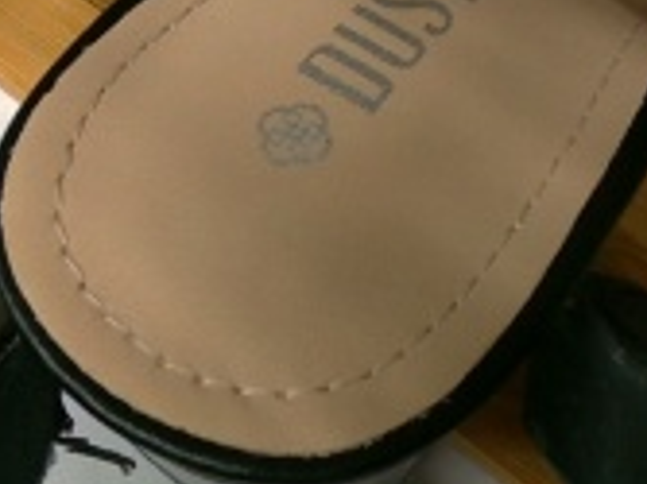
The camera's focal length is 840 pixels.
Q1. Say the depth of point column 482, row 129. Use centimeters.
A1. 7.9 cm, roughly.

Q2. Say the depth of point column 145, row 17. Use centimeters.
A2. 8.1 cm, roughly.

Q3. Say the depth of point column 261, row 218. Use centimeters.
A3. 7.3 cm, roughly.

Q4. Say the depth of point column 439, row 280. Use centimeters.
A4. 7.2 cm, roughly.

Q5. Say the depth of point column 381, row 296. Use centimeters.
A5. 7.1 cm, roughly.

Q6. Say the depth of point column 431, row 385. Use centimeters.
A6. 6.8 cm, roughly.

